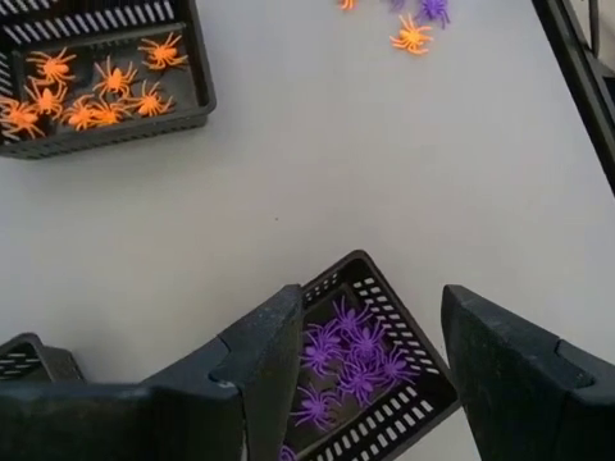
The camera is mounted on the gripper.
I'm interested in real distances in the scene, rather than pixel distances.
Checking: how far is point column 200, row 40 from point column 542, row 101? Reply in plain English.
Roughly 26.6 centimetres in a straight line.
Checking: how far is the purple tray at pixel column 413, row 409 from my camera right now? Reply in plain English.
Approximately 25.5 centimetres.
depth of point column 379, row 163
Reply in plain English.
Depth: 31.4 centimetres.
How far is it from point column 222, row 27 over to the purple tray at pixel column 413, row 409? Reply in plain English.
Best guess: 30.6 centimetres.
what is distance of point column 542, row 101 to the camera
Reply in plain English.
That's 32.7 centimetres.
